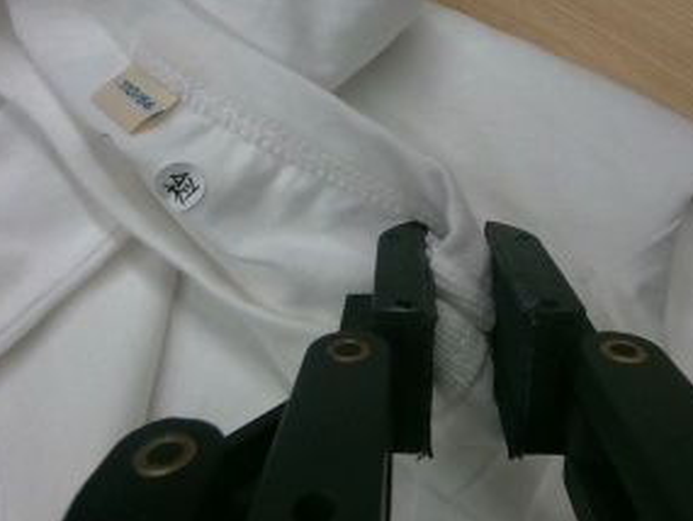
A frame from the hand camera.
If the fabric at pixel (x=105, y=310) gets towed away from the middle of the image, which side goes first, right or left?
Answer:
left
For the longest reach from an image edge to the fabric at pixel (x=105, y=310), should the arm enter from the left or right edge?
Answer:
right
